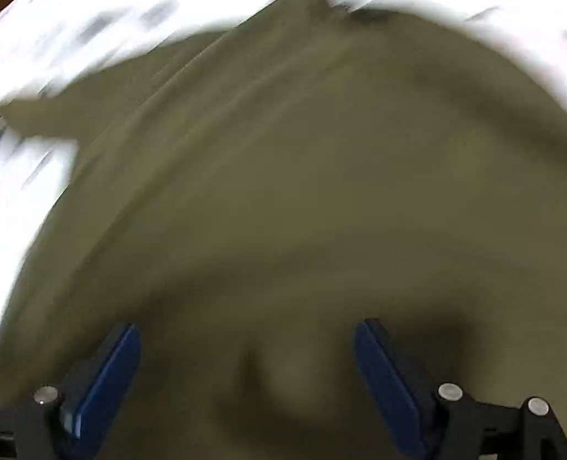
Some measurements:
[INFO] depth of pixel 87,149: 340 millimeters
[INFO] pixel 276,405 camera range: 189 millimeters
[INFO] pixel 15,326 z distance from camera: 274 millimeters
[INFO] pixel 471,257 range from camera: 189 millimeters
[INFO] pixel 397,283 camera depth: 198 millimeters
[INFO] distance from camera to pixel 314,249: 224 millimeters
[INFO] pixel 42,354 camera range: 249 millimeters
